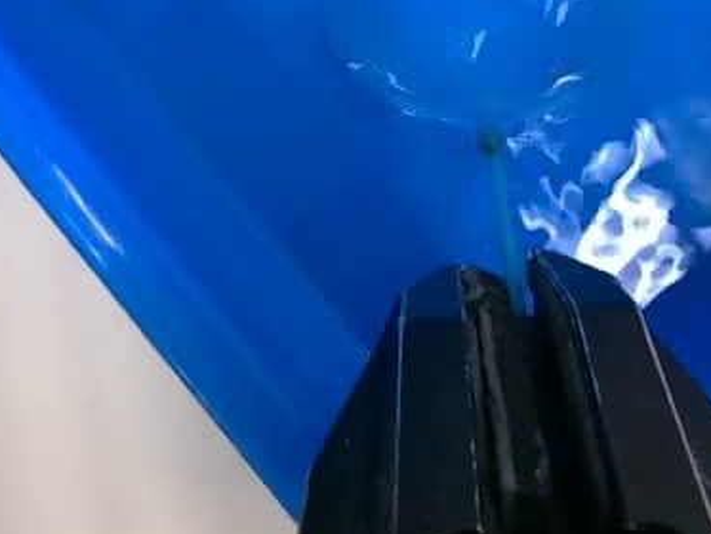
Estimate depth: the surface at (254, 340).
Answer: 0.110 m
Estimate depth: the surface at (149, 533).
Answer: 0.204 m
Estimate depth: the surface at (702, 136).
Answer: 0.161 m
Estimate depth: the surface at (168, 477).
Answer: 0.203 m
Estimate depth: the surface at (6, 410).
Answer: 0.212 m
